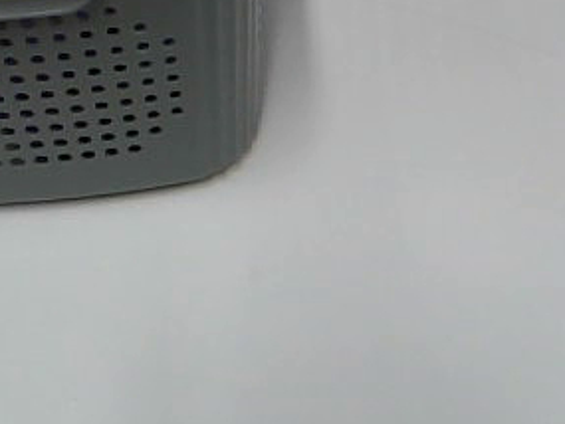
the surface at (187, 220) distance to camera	43.0 centimetres
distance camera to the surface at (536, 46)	49.3 centimetres
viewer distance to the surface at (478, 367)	38.8 centimetres
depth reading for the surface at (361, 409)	37.7 centimetres
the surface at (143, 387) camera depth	38.4 centimetres
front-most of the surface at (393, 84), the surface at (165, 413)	the surface at (165, 413)
